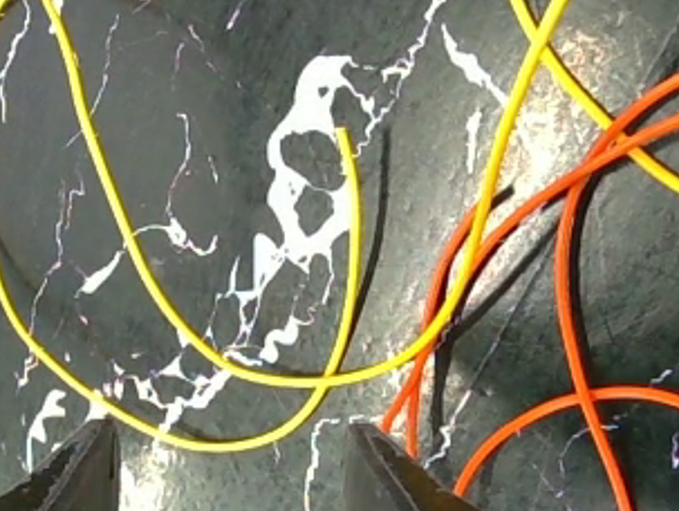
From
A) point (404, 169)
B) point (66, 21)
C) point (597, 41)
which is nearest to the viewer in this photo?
point (597, 41)

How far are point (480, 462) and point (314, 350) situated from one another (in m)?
0.043

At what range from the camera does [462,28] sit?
0.165m

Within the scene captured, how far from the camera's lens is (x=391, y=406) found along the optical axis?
0.180 m

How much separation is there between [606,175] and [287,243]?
0.223 ft

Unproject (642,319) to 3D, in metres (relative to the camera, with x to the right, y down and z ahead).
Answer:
(0.050, 0.011, 0.152)

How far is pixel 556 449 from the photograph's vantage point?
0.533 ft

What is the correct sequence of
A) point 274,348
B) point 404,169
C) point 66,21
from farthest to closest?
1. point 66,21
2. point 274,348
3. point 404,169

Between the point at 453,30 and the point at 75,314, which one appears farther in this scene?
the point at 75,314

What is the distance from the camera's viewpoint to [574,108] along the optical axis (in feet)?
0.510

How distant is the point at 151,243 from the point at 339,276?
0.182 ft

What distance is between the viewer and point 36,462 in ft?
0.825

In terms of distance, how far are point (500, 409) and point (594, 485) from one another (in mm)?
21

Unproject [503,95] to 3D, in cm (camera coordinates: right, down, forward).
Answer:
(2.8, -2.8, 16.2)

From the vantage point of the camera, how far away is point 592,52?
15.3cm

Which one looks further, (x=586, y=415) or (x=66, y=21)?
(x=66, y=21)

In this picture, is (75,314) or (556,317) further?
(75,314)

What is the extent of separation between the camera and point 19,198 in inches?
9.53

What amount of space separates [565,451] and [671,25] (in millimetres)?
74

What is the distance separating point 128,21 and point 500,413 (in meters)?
0.126

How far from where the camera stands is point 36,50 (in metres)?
0.231

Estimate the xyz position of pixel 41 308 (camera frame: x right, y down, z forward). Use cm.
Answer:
(-8.5, 1.5, 24.2)

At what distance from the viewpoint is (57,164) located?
0.231m
